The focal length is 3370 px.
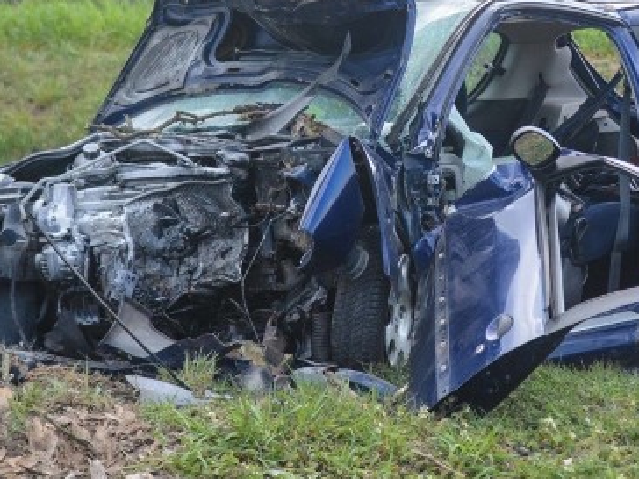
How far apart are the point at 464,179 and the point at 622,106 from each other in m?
1.27

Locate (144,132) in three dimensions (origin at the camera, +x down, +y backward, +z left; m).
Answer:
(-0.49, -15.52, 0.80)

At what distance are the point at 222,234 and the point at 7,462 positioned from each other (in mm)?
3027

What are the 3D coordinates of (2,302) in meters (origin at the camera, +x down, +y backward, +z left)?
(0.28, -14.68, 1.38)

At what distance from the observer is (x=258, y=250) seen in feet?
45.8

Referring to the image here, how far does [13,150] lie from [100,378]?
17.0m

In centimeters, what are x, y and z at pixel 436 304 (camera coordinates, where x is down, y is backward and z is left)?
(24, -1262, -44)

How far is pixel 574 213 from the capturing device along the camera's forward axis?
1464 cm

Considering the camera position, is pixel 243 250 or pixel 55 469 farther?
pixel 243 250

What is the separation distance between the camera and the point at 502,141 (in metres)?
16.5

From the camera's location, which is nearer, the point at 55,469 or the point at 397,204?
the point at 55,469

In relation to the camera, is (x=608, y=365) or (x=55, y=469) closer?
(x=55, y=469)

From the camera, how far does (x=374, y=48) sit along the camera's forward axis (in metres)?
14.4

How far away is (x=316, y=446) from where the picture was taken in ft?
38.2

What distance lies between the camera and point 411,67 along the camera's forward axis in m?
14.6

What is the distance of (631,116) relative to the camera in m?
15.3

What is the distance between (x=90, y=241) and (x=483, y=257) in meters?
2.02

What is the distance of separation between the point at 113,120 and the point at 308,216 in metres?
3.91

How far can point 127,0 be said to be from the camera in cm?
3928

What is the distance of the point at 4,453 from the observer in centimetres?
1132

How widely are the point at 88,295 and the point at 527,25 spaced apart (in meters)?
3.22
